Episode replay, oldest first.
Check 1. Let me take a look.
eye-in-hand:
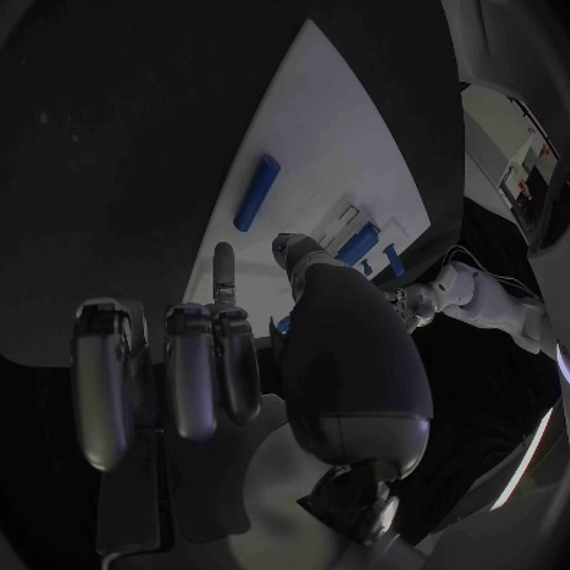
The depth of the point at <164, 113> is 78 mm.
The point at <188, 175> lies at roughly 113 mm from the camera.
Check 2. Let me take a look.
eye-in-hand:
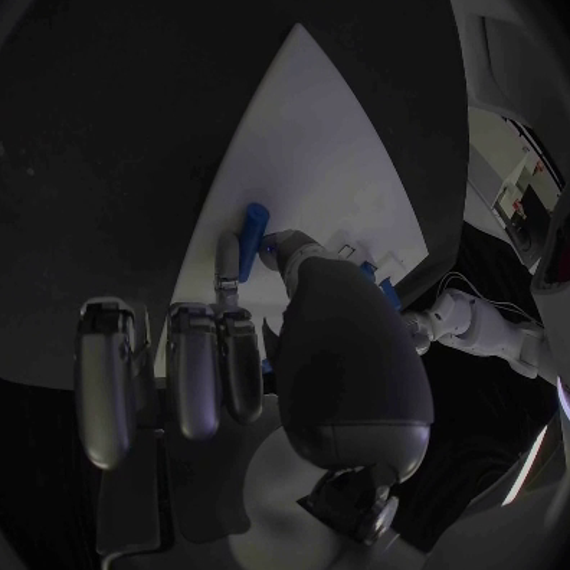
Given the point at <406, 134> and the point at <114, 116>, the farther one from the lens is the point at <406, 134>.
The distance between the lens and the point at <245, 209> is 115 mm.
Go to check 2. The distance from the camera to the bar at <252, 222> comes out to 114 mm.
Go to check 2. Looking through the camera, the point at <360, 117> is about 94 mm away.
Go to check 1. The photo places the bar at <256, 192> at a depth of 125 mm.
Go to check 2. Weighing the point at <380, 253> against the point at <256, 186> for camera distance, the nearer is the point at <256, 186>.
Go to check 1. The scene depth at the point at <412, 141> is 151 mm.
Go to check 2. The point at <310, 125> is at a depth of 90 mm.
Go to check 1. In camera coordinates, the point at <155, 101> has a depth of 71 mm.
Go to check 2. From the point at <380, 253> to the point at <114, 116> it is 258 mm.
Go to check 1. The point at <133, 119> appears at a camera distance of 70 mm.
